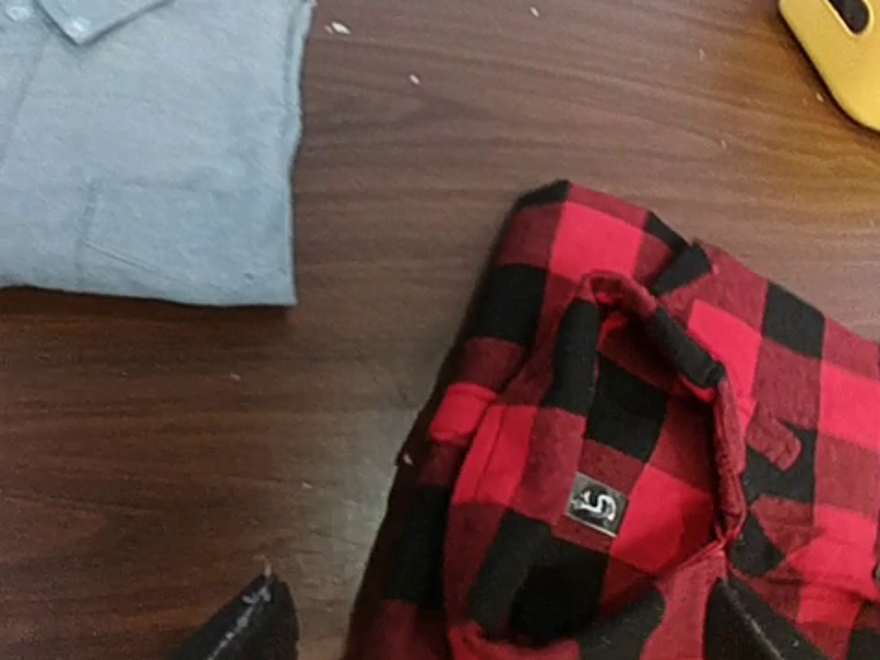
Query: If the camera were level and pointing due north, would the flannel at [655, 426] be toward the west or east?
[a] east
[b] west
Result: a
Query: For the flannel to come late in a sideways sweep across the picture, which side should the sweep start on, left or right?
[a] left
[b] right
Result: a
